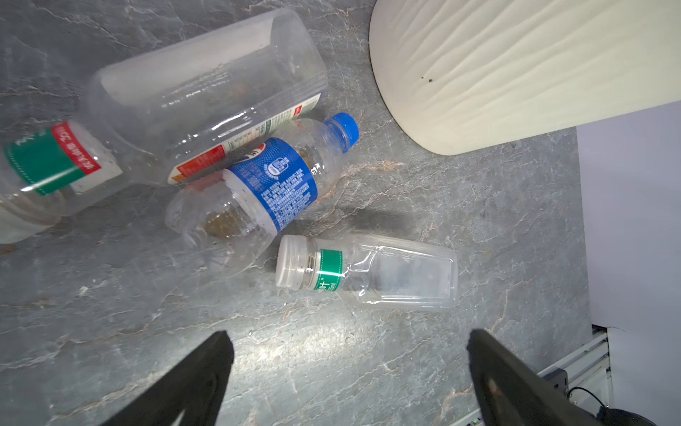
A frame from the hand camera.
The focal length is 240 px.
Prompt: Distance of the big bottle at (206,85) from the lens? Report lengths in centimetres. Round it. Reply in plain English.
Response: In this image, the depth of the big bottle at (206,85) is roughly 14 cm.

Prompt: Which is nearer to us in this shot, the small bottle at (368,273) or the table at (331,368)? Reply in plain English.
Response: Of the small bottle at (368,273) and the table at (331,368), the shallower in depth is the small bottle.

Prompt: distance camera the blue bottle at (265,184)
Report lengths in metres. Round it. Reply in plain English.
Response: The z-distance from the camera to the blue bottle at (265,184) is 0.16 m.

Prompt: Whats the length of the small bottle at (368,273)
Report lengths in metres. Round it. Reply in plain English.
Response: Tip to tip, the small bottle at (368,273) measures about 0.16 m.

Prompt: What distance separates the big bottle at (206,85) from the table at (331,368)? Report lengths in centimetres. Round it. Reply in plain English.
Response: From the big bottle at (206,85) to the table at (331,368) it is 24 cm.

